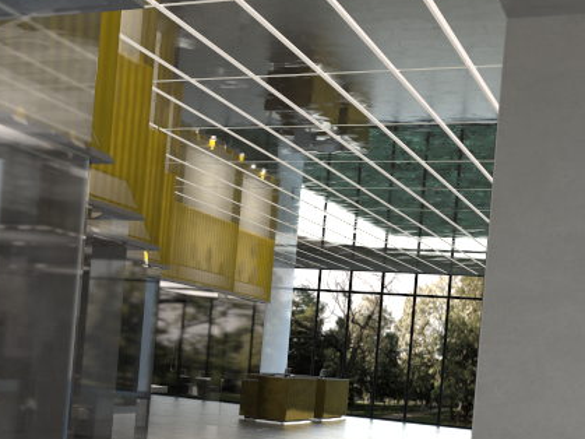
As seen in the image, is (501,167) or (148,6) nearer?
(501,167)

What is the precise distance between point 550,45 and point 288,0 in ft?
8.90

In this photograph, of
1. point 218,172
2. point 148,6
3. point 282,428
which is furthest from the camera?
point 282,428

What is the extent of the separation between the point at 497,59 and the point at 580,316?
510cm

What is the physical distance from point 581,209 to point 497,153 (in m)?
0.83

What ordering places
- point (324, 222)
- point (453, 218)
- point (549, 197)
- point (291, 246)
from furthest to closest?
point (291, 246), point (324, 222), point (453, 218), point (549, 197)

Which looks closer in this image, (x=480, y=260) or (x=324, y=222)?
(x=324, y=222)

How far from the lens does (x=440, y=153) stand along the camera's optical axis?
899 inches

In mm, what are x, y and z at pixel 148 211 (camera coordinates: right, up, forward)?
(-2345, 162, 20978)

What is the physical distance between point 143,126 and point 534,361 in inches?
257

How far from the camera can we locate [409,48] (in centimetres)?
1546

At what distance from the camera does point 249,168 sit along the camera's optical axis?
2540 centimetres

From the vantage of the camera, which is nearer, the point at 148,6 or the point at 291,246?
the point at 148,6

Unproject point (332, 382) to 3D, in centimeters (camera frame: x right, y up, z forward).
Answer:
(139, -602, 4713)

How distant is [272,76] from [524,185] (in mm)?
5804

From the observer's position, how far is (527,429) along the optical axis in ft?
38.2

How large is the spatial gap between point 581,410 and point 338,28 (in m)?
5.17

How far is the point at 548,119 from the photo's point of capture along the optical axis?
1193 cm

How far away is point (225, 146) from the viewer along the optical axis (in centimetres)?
2276

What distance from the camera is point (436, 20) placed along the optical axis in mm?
14243

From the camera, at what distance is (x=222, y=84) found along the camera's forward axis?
17562 millimetres

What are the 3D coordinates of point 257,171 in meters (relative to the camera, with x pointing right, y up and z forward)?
(-0.72, 0.98, 25.74)

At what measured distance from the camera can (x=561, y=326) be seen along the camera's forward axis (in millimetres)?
11678
